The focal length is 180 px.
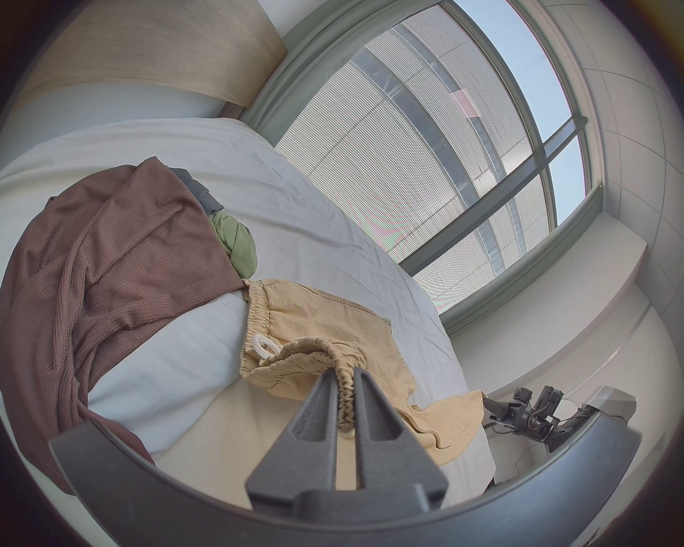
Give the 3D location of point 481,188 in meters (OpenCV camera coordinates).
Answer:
(1.110, -0.677, 1.171)

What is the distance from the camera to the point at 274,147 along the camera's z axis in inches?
35.97

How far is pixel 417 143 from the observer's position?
0.998m

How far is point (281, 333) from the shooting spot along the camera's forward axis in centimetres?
21.9

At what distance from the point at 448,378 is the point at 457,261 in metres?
1.087

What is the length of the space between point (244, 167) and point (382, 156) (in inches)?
35.31

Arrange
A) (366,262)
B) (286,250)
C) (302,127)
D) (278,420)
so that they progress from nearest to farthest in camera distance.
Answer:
(278,420)
(286,250)
(366,262)
(302,127)

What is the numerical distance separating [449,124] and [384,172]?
58.2 cm

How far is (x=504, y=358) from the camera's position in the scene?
1331 mm

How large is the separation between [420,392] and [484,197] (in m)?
1.521

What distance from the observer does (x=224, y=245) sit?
25.0 cm

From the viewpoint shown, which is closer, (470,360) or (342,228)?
(342,228)

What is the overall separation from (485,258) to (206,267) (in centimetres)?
197.1

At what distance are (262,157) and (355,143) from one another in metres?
0.620

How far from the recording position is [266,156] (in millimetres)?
707

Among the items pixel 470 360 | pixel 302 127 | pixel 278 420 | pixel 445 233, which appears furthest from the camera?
pixel 470 360

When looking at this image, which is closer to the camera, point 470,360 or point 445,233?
point 445,233

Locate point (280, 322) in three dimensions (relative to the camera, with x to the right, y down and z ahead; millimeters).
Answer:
(-80, 64, 232)

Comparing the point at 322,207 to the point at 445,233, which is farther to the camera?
the point at 445,233

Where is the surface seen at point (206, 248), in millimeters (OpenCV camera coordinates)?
(-186, -35, 218)

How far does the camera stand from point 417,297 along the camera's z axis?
1177 mm

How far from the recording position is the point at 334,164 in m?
1.068

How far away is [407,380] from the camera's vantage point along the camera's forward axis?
42.9 cm
